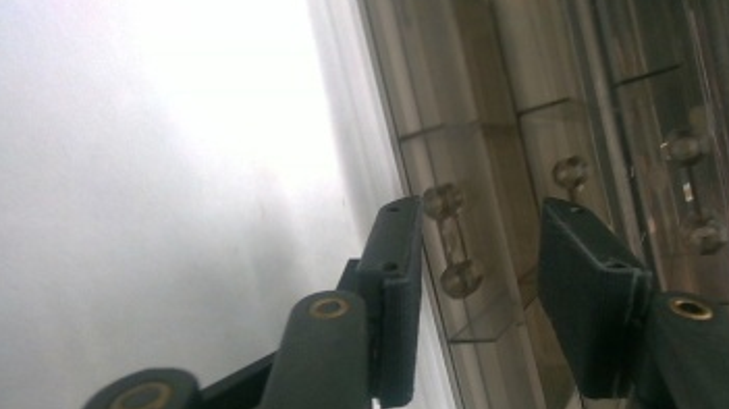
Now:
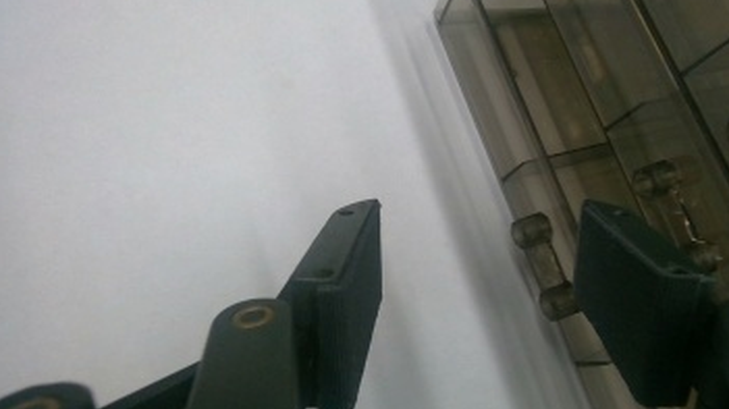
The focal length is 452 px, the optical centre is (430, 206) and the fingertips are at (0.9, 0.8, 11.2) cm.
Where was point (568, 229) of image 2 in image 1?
[474, 204]
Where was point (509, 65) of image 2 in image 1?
[404, 11]
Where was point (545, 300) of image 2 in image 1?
[452, 276]
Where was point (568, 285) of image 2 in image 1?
[470, 263]
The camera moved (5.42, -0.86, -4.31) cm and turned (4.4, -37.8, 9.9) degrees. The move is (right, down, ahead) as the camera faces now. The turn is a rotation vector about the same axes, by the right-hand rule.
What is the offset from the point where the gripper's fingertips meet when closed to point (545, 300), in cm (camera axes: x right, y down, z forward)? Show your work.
In image 1: (452, 276)
Lens distortion: small
Corrected for the turn = (452, 276) rotated by (-4.4, 37.8, -9.9) degrees = (842, 303)
Disparity in x = 842 - 545 = 297 px
Pixels from centre = 842 - 430 = 412 px
Depth = (focal length * move right - pixels from centre * move ahead) / disparity = (452 * 5.42 - 412 * (-4.31)) / 297 = (2449.84 - (-1775.72)) / 297 = 4225.56 / 297 = 14.2 cm
Right of the camera = (x - centre x) * depth / focal length = (545 - 430) * 14.2 / 452 = 3.6 cm
Down from the camera = (y - centre y) * depth / focal length = (300 - 206) * 14.2 / 452 = 3.0 cm
From the fingertips = (right, down, depth) - fingertips = (3.6, 3.0, 14.2) - (0.9, 0.8, 11.2) = (2.7, 2.2, 3.0) cm
Between the fingers? no
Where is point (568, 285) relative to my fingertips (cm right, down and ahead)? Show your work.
In image 1: (470, 263)
Lens distortion: small
Corrected for the turn = (470, 263) rotated by (-4.4, 37.8, -9.9) degrees = (871, 284)
Disparity in x = 871 - 568 = 303 px
Pixels from centre = 871 - 430 = 441 px
Depth = (focal length * move right - pixels from centre * move ahead) / disparity = (452 * 5.42 - 441 * (-4.31)) / 303 = (2449.84 - (-1900.71)) / 303 = 4350.55 / 303 = 14.4 cm
Right of the camera = (x - centre x) * depth / focal length = (568 - 430) * 14.4 / 452 = 4.4 cm
Down from the camera = (y - centre y) * depth / focal length = (285 - 206) * 14.4 / 452 = 2.5 cm
From the fingertips = (right, down, depth) - fingertips = (4.4, 2.5, 14.4) - (0.9, 0.8, 11.2) = (3.5, 1.7, 3.2) cm
Between the fingers? no
